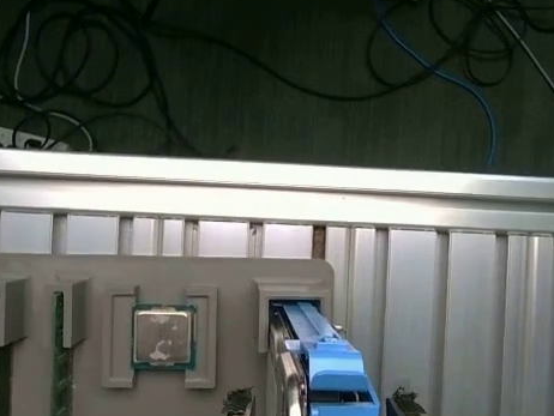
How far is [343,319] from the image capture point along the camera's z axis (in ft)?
0.964

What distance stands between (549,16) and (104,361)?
1.303m

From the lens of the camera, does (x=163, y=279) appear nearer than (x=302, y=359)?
No

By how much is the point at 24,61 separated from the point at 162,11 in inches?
13.25

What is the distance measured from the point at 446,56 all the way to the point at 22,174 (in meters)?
1.081

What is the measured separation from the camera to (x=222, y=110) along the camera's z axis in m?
1.105

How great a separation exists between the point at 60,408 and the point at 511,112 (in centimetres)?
117.9

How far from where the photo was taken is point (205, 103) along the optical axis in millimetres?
1104

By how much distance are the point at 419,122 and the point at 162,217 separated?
957 mm

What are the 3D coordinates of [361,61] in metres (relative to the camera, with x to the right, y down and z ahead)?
(0.199, -0.344, 1.130)

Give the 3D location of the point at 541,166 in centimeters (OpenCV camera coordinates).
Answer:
(64.7, -10.2, 115.3)

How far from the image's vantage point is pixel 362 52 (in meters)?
1.131

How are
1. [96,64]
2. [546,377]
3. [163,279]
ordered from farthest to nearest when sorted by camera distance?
[96,64] > [546,377] > [163,279]

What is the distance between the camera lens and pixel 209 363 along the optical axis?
27.2cm

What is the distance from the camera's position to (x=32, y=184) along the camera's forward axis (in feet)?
0.943

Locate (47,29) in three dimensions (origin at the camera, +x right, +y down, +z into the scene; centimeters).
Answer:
(-52.8, -41.0, 110.2)

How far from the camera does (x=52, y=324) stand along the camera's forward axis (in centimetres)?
25.3

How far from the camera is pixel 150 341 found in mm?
268

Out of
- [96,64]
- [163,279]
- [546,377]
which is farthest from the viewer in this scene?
[96,64]

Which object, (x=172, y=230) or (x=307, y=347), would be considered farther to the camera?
(x=172, y=230)

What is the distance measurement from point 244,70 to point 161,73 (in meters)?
0.190

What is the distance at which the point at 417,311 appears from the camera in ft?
0.976

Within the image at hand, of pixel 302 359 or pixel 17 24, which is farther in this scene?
pixel 17 24
